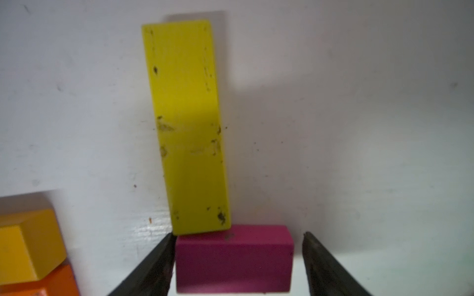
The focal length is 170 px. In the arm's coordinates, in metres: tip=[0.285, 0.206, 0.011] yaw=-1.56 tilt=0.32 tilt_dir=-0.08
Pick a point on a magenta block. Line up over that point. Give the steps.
Magenta block: pixel (235, 258)
Going straight down, the gripper lands at: (236, 241)
Error right in the image ≈ -0.002 m
Error up in the image ≈ 0.005 m, ignoring height (the point only appears below the landing spot because of the viewpoint)
Image right, in the arm's axes = (cos(yaw), sin(yaw)) = (cos(-1.56), sin(-1.56)) = (0.011, -1.000)
Image up, in the arm's axes = (-sin(yaw), cos(yaw)) = (1.000, 0.011)
Move = error right * image right + error up * image up = -0.002 * (0.011, -1.000) + 0.005 * (1.000, 0.011) = (0.005, 0.002) m
New position = tip + move = (0.285, 0.206) + (0.005, 0.002) = (0.290, 0.208) m
Length of the move = sqrt(0.005^2 + 0.002^2) = 0.005 m
Lined up already (within 0.02 m)? 0.005 < 0.02, so yes
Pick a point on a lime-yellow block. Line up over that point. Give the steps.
Lime-yellow block: pixel (187, 128)
Going straight down, the gripper lands at: (236, 241)
Error right in the image ≈ -0.023 m
Error up in the image ≈ 0.060 m
Image right, in the arm's axes = (cos(yaw), sin(yaw)) = (cos(-1.56), sin(-1.56)) = (0.011, -1.000)
Image up, in the arm's axes = (-sin(yaw), cos(yaw)) = (1.000, 0.011)
Move = error right * image right + error up * image up = -0.023 * (0.011, -1.000) + 0.060 * (1.000, 0.011) = (0.060, 0.024) m
New position = tip + move = (0.285, 0.206) + (0.060, 0.024) = (0.345, 0.230) m
Length of the move = sqrt(0.060^2 + 0.024^2) = 0.065 m
Lined up already (within 0.02 m)? 0.065 >= 0.02, so no
